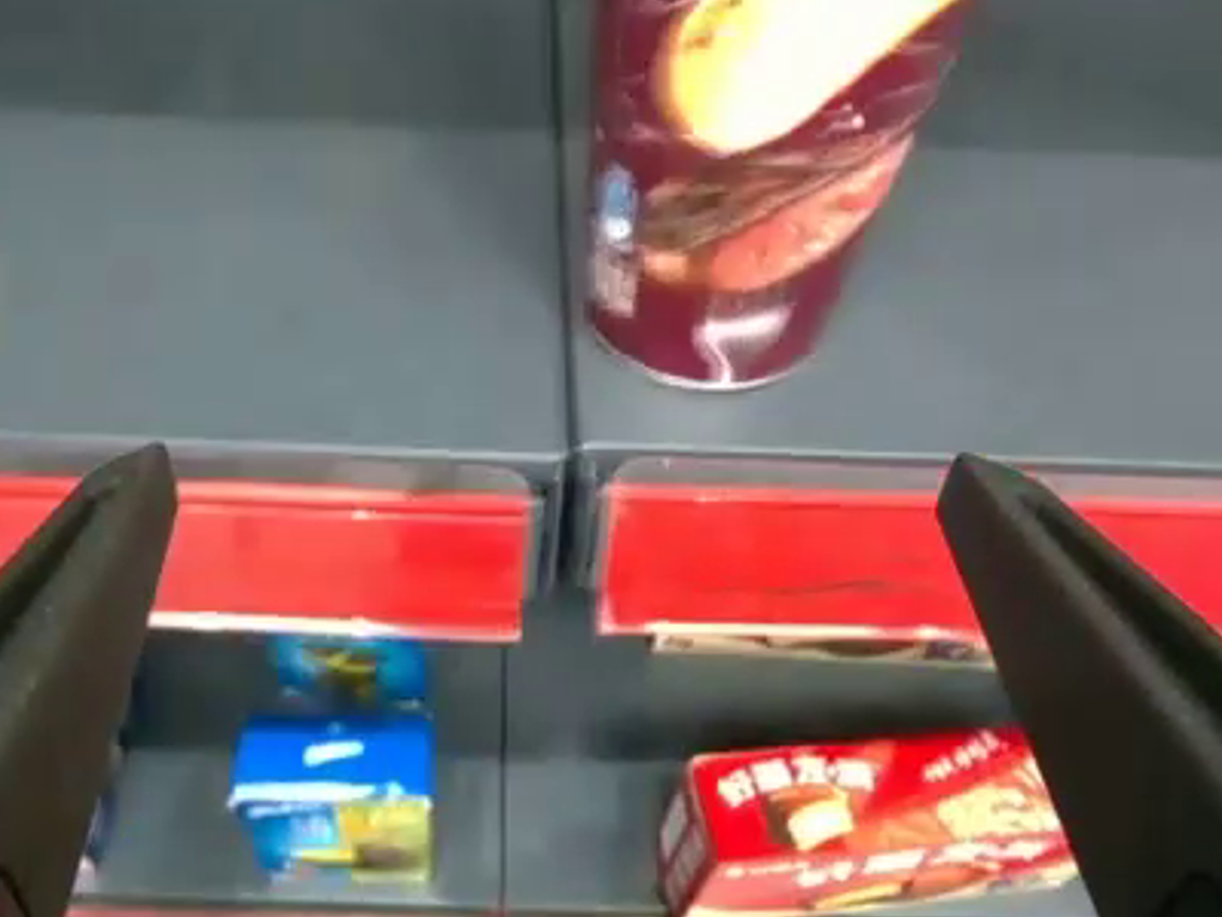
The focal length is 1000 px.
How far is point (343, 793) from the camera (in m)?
0.484
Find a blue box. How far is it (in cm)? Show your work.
Location: (331, 771)
Edges: (230, 796), (432, 796)
Size in the image = 432 − 230 = 202 px
Actual size ≈ 9.8 cm
Distance = focal length × actual size / size in the image = 1000 × 9.8 / 202 = 48.5 cm
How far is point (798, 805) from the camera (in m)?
0.501
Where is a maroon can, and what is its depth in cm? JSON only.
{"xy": [774, 65], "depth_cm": 19.5}
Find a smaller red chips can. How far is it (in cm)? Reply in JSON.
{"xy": [820, 829], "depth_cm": 49.4}
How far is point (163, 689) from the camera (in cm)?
64.8
